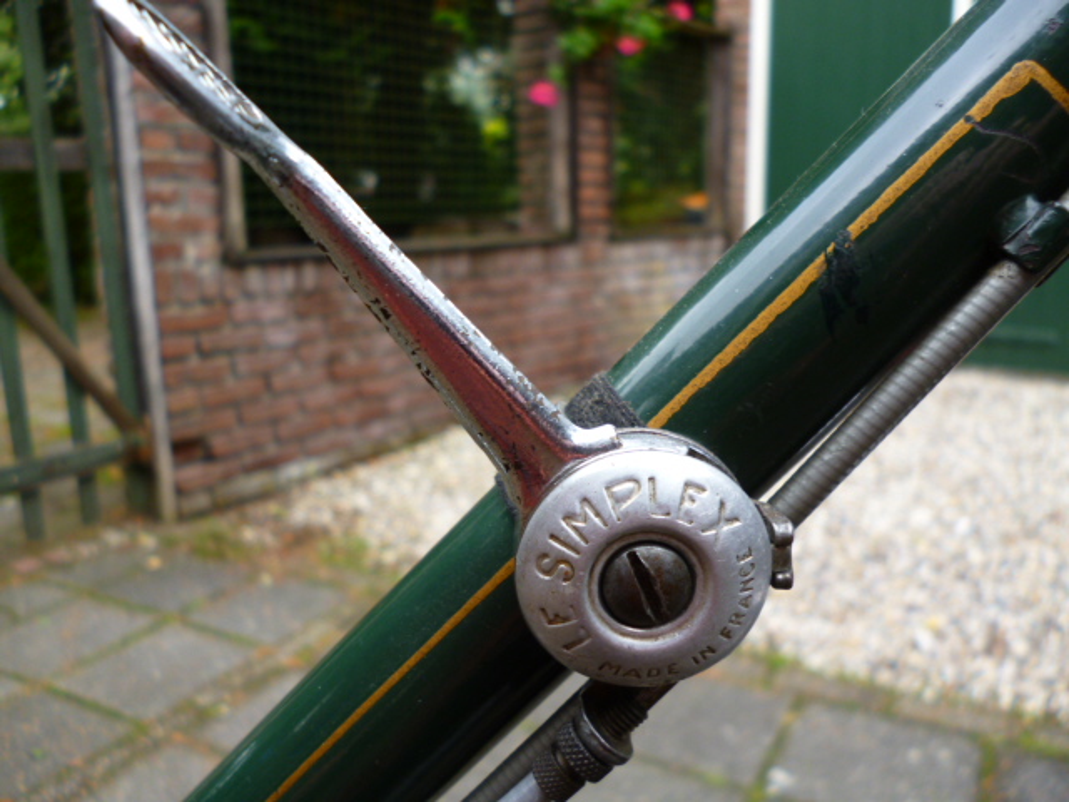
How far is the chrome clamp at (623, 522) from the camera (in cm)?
11.2
